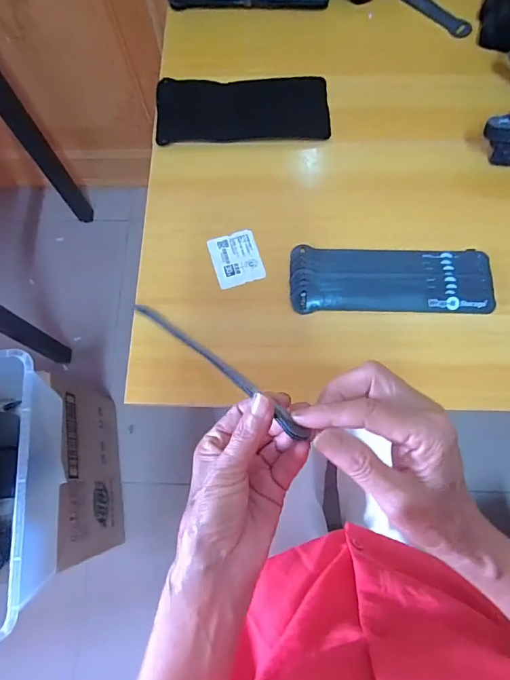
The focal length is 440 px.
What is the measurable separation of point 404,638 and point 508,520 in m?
0.67

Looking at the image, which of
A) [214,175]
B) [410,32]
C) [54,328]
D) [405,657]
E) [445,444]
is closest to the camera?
[445,444]

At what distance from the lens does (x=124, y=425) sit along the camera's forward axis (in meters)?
0.91

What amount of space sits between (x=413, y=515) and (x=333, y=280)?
257mm

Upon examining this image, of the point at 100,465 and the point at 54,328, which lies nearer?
the point at 100,465

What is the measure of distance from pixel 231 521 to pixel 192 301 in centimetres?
24.4

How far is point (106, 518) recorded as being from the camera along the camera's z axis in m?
0.76

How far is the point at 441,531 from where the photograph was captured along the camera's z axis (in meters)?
0.24

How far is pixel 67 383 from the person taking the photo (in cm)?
95.5

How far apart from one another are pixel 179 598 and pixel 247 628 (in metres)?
0.16

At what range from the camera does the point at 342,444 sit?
0.791 ft

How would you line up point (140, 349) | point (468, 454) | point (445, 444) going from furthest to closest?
point (468, 454)
point (140, 349)
point (445, 444)

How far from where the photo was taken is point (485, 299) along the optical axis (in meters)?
0.43

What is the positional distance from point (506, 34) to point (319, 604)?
0.64 metres

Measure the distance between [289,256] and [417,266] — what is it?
0.13 metres

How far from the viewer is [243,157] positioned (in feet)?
1.58

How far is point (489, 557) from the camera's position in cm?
24.6

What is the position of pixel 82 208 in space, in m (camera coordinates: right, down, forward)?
(-0.394, -0.300, 0.996)

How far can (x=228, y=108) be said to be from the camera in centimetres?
53.7

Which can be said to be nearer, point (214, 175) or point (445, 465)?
point (445, 465)

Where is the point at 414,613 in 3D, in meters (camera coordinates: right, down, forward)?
(0.122, 0.209, 0.333)

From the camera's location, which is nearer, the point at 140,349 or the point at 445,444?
the point at 445,444

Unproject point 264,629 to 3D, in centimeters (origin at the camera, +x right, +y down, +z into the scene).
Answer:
(0.7, 23.7, 35.7)
